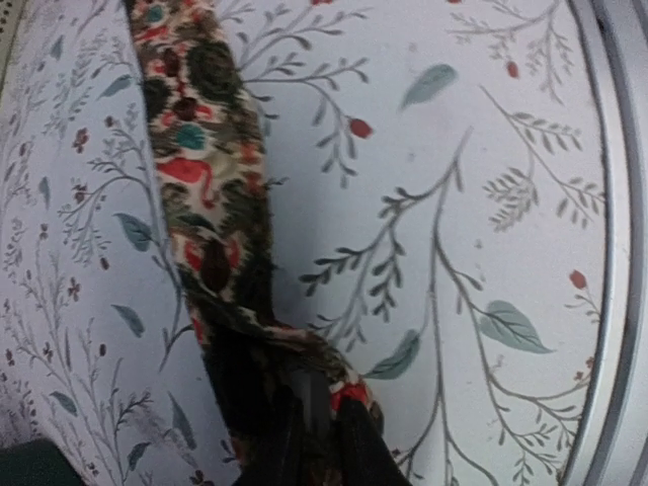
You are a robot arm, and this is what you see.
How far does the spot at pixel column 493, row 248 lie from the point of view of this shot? I'd say 4.5 inches.
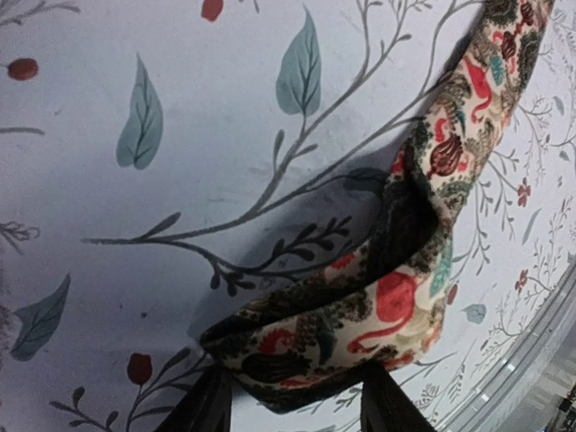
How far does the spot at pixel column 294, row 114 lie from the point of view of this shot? I'd say 3.5 inches.
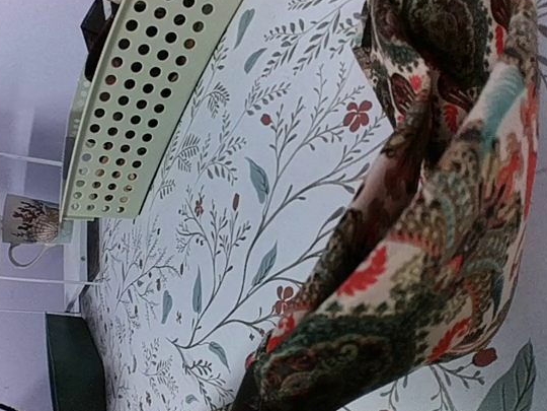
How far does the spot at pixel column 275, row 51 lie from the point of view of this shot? I'd say 7.4 inches.
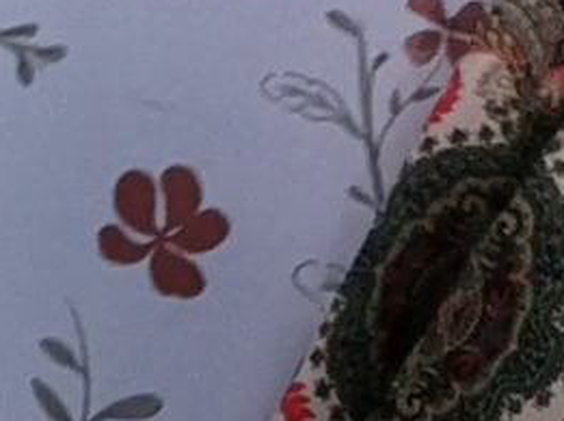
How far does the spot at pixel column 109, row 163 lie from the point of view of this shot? I'd say 3.7 inches.
